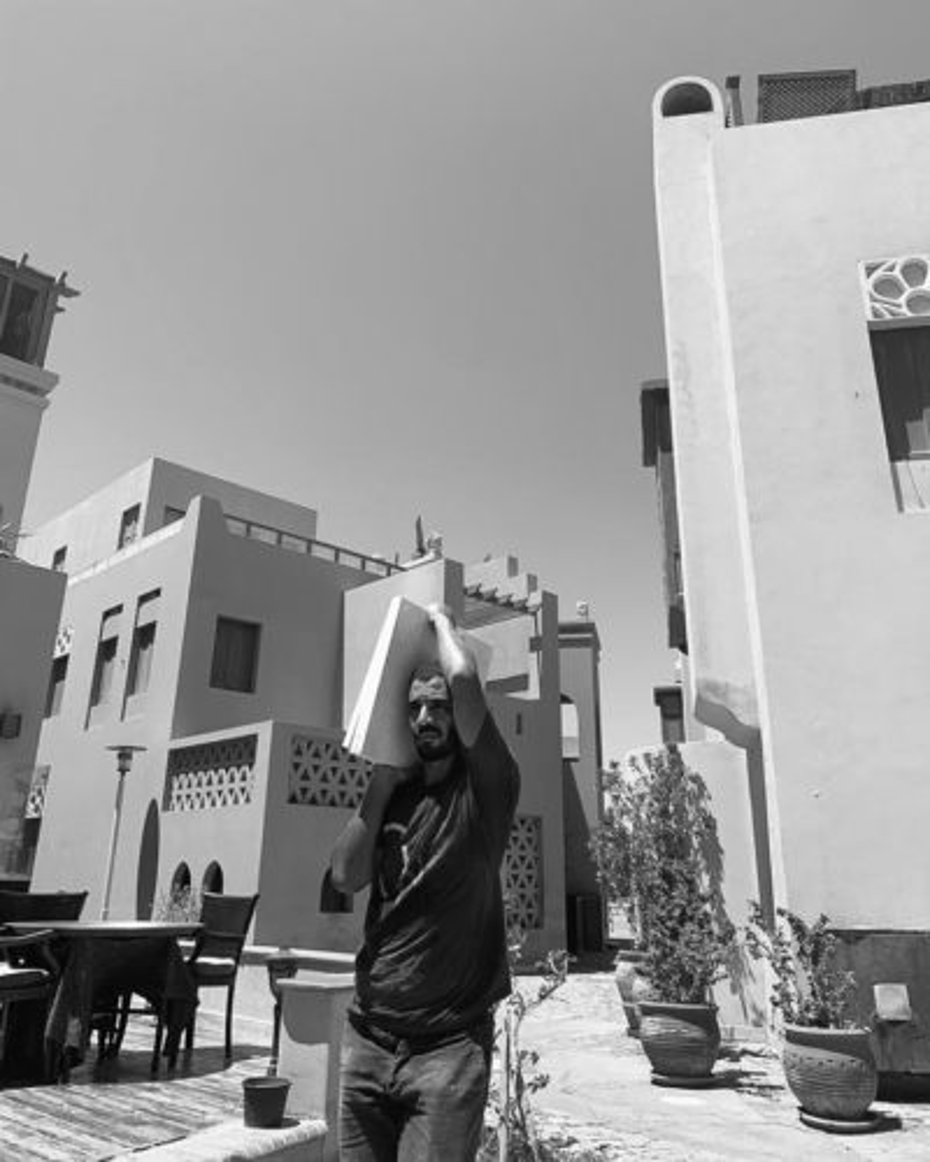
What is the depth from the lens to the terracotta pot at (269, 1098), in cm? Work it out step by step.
Edge pixels: (266, 1074), (266, 1129)
Physical span parallel to the image plane: about 22.8 cm
Span in pixels = 1129 - 1074 = 55 px
Focal length: about 820 px
Depth = focal length * physical span / span in pixels = 820 * 22.8 / 55 = 339.9 cm
